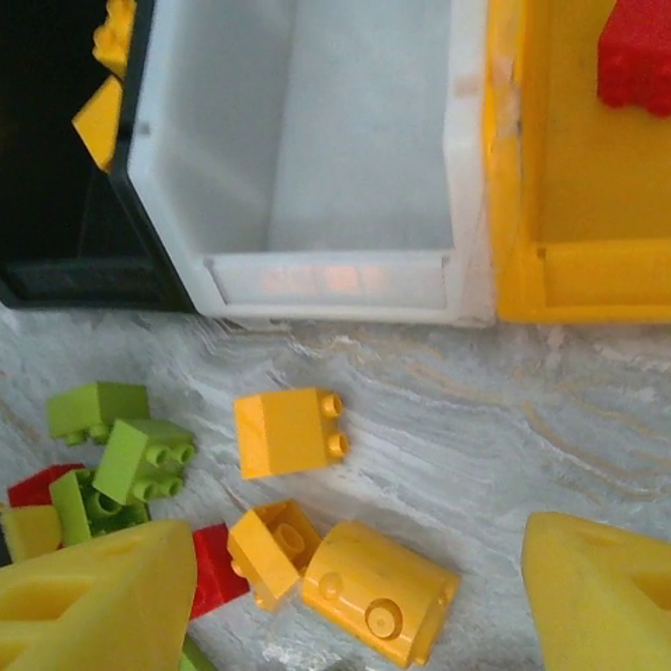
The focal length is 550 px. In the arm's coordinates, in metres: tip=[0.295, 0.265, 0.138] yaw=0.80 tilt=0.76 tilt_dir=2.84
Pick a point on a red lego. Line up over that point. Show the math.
Red lego: pixel (656, 42)
Where the gripper would land: (488, 494)
Gap right in the image: about 0.070 m
Gap up in the image: about 0.139 m
Image right, in the arm's axes = (cos(yaw), sin(yaw)) = (cos(0.80), sin(0.80)) = (0.697, 0.717)
Image up, in the arm's axes = (-sin(yaw), cos(yaw)) = (-0.717, 0.697)
Move = gap right * image right + gap up * image up = 0.070 * (0.697, 0.717) + 0.139 * (-0.717, 0.697) = (-0.051, 0.147) m
Target = tip + move = (0.295, 0.265) + (-0.051, 0.147) = (0.244, 0.412) m
Distance to move = sqrt((-0.051)^2 + 0.147^2) = 0.156 m
Lined up to begin with (within 0.02 m)? 0.156 >= 0.02, so no
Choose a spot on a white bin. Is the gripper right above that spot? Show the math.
White bin: pixel (305, 171)
Where the gripper would land: (488, 494)
Gap right in the image: about -0.071 m
Gap up in the image: about 0.144 m
Image right, in the arm's axes = (cos(yaw), sin(yaw)) = (cos(0.80), sin(0.80)) = (0.697, 0.717)
Image up, in the arm's axes = (-sin(yaw), cos(yaw)) = (-0.717, 0.697)
Move = gap right * image right + gap up * image up = -0.071 * (0.697, 0.717) + 0.144 * (-0.717, 0.697) = (-0.153, 0.049) m
Target = tip + move = (0.295, 0.265) + (-0.153, 0.049) = (0.142, 0.314) m
Distance to move = sqrt((-0.153)^2 + 0.049^2) = 0.161 m
Lined up (within 0.02 m)? 0.161 >= 0.02, so no
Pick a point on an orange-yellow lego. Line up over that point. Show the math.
Orange-yellow lego: pixel (287, 429)
Where the gripper would land: (488, 494)
Gap right in the image: about -0.070 m
Gap up in the image: about 0.026 m
Image right, in the arm's axes = (cos(yaw), sin(yaw)) = (cos(0.80), sin(0.80)) = (0.697, 0.717)
Image up, in the arm's axes = (-sin(yaw), cos(yaw)) = (-0.717, 0.697)
Move = gap right * image right + gap up * image up = -0.070 * (0.697, 0.717) + 0.026 * (-0.717, 0.697) = (-0.067, -0.032) m
Target = tip + move = (0.295, 0.265) + (-0.067, -0.032) = (0.228, 0.233) m
Distance to move = sqrt((-0.067)^2 + (-0.032)^2) = 0.074 m
Lined up to begin with (within 0.02 m)? 0.074 >= 0.02, so no
